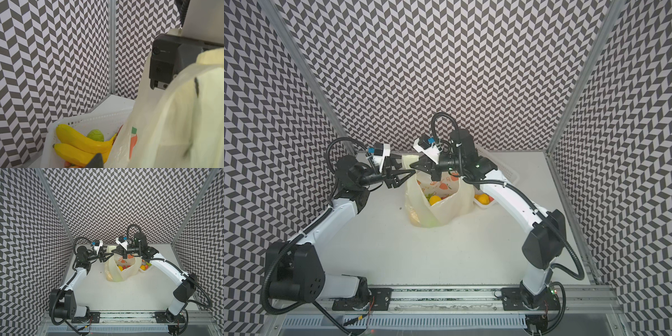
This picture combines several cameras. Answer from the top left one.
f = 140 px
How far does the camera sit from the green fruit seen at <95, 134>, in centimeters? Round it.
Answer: About 51 centimeters.
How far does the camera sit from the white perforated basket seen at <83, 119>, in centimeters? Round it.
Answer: About 55 centimeters.
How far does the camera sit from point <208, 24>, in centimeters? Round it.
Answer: About 10 centimeters.
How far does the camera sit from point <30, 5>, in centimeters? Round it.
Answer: About 45 centimeters.
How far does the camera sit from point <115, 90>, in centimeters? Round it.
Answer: About 96 centimeters.
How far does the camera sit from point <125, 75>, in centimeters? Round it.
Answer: About 88 centimeters.
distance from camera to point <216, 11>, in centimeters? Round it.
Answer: About 9 centimeters.
